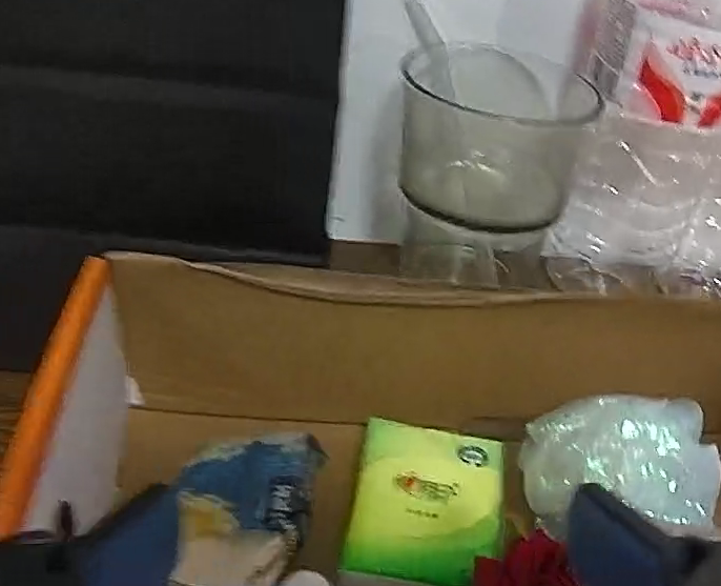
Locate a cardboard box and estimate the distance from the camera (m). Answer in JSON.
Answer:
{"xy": [486, 338], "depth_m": 0.267}

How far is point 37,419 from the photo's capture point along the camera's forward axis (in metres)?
0.194

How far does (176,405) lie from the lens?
0.936 feet

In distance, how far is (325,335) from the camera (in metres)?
0.265

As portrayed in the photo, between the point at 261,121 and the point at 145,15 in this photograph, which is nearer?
the point at 145,15

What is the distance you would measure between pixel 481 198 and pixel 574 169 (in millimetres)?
43

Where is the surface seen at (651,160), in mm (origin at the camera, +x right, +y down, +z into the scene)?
(126, -58, 324)

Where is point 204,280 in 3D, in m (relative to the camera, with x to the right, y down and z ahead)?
(-0.051, -0.004, 0.255)

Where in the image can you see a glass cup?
(486, 147)

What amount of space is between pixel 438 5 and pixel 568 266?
0.136 metres

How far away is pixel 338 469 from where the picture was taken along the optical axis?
27.4 centimetres

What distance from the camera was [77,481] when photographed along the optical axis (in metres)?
0.216

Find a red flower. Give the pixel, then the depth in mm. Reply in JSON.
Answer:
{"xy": [521, 585], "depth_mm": 216}

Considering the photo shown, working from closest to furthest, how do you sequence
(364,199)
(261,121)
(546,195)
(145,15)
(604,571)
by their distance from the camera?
1. (604,571)
2. (145,15)
3. (261,121)
4. (546,195)
5. (364,199)

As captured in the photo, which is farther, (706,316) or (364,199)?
(364,199)

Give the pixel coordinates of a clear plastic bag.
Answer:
(622, 457)

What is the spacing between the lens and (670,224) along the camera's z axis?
0.345 metres

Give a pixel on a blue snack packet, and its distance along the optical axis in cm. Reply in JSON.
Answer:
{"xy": [243, 505], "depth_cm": 23.5}

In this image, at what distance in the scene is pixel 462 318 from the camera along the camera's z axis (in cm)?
26.3

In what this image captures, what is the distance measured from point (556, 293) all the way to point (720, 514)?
0.114 metres

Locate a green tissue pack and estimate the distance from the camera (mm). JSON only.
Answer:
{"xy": [424, 513], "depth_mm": 243}

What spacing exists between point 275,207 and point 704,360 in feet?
0.559

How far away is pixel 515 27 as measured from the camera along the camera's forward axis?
1.131 feet
